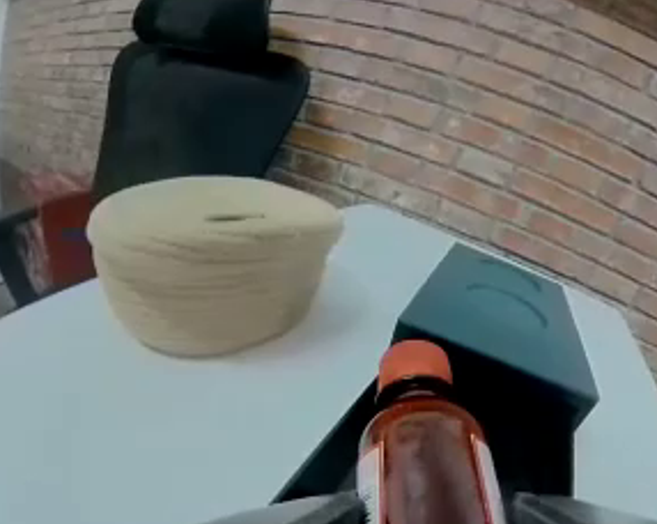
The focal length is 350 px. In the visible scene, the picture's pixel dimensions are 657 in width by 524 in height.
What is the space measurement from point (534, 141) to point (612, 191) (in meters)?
0.19

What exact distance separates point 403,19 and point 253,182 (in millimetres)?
575

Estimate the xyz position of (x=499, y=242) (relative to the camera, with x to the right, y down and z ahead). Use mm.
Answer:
(364, -52, 692)

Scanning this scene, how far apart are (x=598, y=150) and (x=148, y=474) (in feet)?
2.66

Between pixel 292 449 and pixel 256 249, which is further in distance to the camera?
pixel 256 249

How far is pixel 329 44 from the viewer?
2.552ft

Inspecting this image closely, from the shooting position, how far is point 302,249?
0.28 metres

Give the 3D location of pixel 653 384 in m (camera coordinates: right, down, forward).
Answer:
(0.429, 0.155, 0.310)

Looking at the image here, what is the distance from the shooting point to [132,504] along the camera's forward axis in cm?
15.3

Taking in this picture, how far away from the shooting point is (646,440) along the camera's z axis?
0.22 m

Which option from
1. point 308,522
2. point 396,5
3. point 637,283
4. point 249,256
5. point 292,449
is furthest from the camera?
point 396,5

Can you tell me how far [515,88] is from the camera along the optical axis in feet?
1.99

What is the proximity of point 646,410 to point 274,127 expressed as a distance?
2.653ft

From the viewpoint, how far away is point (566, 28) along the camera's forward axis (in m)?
0.53

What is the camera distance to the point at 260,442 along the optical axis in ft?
0.66

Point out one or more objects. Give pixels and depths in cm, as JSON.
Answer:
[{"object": "small bottle", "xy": [430, 447], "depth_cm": 8.7}]

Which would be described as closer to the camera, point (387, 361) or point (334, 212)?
point (387, 361)

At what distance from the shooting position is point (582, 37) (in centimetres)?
51.7
